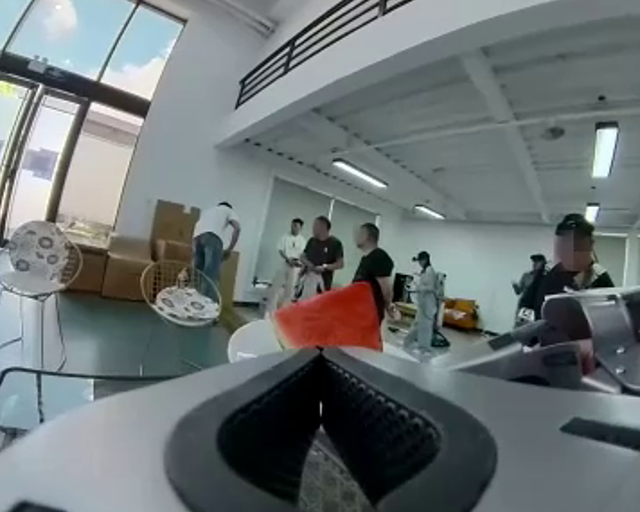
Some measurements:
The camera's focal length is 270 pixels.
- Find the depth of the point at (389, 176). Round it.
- The depth of the point at (389, 176) is 4.48m.
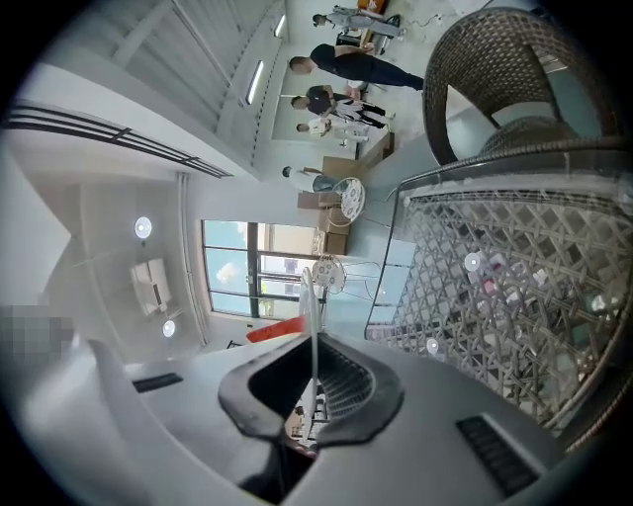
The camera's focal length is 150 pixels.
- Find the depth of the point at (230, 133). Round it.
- The depth of the point at (230, 133) is 2.09m.
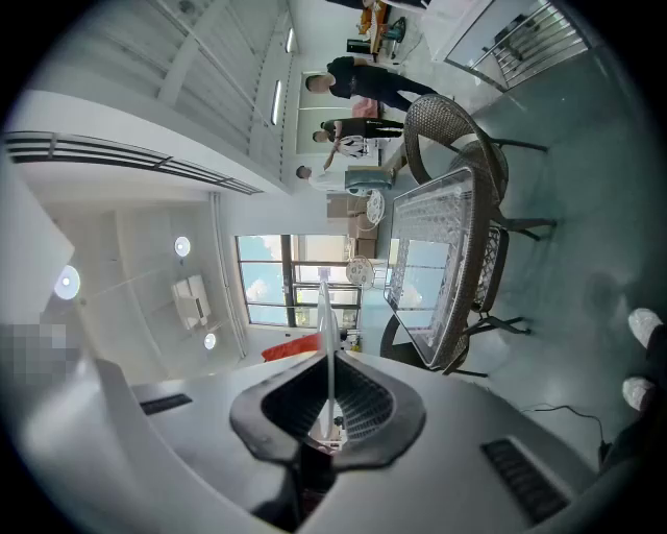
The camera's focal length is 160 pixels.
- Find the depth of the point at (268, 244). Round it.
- The depth of the point at (268, 244) is 4.70m.
